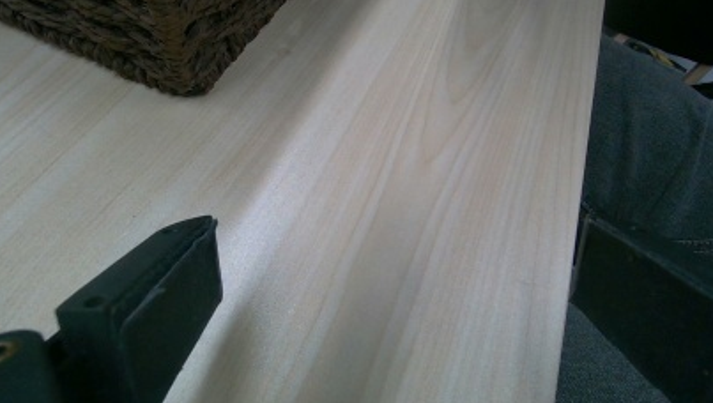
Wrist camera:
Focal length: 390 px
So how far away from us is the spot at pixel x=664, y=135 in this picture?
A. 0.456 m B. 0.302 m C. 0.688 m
B
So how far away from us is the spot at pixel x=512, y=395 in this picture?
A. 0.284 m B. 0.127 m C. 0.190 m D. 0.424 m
B
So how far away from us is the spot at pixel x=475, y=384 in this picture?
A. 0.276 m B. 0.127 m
B
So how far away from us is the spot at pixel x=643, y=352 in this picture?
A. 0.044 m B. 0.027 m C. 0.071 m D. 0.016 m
C
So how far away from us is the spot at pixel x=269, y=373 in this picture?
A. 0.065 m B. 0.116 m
B
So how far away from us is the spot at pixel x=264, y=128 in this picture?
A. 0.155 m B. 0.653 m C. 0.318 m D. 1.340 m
A
